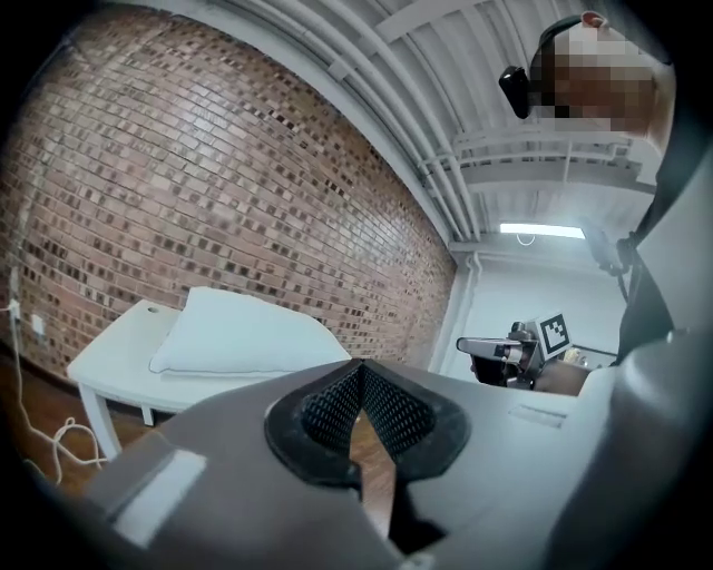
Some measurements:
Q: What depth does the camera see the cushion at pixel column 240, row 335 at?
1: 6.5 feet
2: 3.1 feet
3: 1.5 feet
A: 3
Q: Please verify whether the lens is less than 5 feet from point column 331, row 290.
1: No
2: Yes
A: 2
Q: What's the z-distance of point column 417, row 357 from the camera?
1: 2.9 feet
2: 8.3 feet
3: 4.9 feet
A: 2
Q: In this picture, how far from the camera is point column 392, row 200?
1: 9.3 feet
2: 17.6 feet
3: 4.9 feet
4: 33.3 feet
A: 3
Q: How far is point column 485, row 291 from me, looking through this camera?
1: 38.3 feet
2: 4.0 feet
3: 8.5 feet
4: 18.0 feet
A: 3
